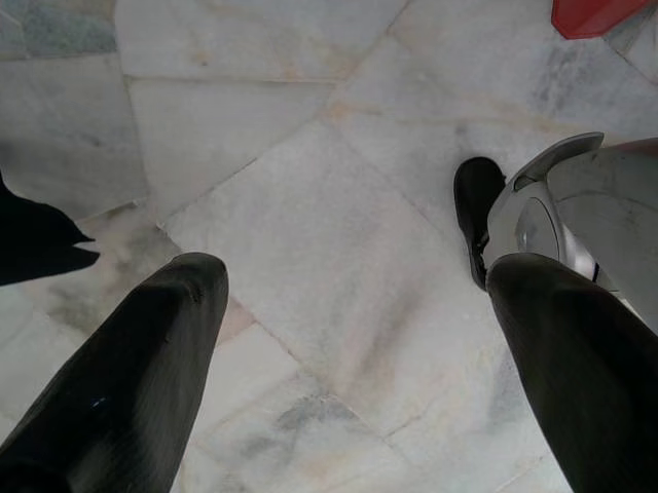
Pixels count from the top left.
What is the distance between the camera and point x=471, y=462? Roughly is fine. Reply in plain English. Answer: The range from the camera to point x=471, y=462 is 67 cm.
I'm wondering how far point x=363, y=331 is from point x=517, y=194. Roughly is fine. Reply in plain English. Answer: The direct distance between point x=517, y=194 and point x=363, y=331 works out to 33 cm.
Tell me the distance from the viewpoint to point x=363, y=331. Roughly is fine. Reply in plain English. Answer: The depth of point x=363, y=331 is 65 cm.
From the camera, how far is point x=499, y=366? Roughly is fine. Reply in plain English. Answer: Measured from the camera, point x=499, y=366 is 63 cm away.
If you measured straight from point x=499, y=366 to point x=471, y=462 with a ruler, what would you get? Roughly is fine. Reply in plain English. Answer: Point x=499, y=366 and point x=471, y=462 are 17 cm apart.
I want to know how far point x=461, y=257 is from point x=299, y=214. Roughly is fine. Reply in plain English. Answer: From point x=461, y=257 to point x=299, y=214 it is 25 cm.
